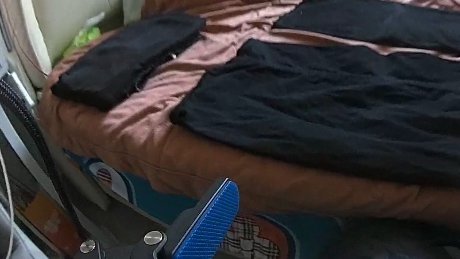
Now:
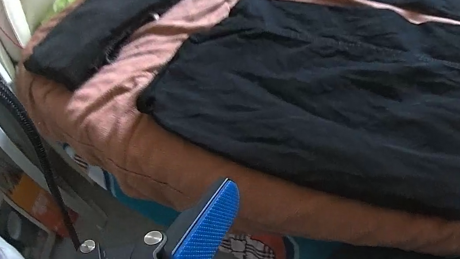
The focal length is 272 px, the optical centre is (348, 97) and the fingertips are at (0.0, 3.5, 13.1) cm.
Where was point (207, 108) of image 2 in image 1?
[226, 118]
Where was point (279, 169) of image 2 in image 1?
[281, 153]
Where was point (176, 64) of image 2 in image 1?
[199, 90]
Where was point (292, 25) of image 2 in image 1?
[287, 62]
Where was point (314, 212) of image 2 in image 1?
[307, 181]
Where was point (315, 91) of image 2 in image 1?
[306, 105]
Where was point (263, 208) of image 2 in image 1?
[269, 183]
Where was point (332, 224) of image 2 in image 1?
[319, 191]
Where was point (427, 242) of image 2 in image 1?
[392, 202]
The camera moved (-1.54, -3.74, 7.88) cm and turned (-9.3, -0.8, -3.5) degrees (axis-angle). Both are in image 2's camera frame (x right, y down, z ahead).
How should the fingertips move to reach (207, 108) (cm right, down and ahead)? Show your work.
Same point in image 1: (226, 118)
Lens distortion: significant, but it mostly cancels in the depth
With the camera's turn undone = (226, 118) rotated by (9.3, 0.8, 3.5) degrees = (230, 66)
Shift in y = 66 - 108 = -42 px
Pixels from centre = 66 - 97 = -31 px
Depth = (focal length × move down - pixels from centre × move ahead) / shift = (272 × (-3.74) - (-31) × 7.88) / (-42) = (-1017.28 - (-244.28)) / (-42) = -773 / (-42) = 18.4 cm
Right of the camera ≈ -10.5 cm
Down from the camera ≈ 0.8 cm
From the fingertips = (right, down, depth) - fingertips = (-10.5, 0.8, 18.4) - (0.0, 3.5, 13.1) = (-10.5, -2.7, 5.3) cm
Would closing now pinch that exact spot? no
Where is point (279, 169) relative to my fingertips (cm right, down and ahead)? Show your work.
Same point in image 1: (281, 153)
Lens distortion: small
With the camera's turn undone = (281, 153) rotated by (9.3, 0.8, 3.5) degrees = (284, 104)
Shift in y = 104 - 169 = -65 px
Pixels from centre = 104 - 97 = 7 px
Depth = (focal length × move down - pixels from centre × move ahead) / shift = (272 × (-3.74) - 7 × 7.88) / (-65) = (-1017.28 - 55.16) / (-65) = -1072.44 / (-65) = 16.5 cm
Right of the camera ≈ -4.4 cm
Down from the camera ≈ 4.6 cm
From the fingertips = (right, down, depth) - fingertips = (-4.4, 4.6, 16.5) - (0.0, 3.5, 13.1) = (-4.4, 1.1, 3.4) cm
Would closing now pinch that exact spot? no
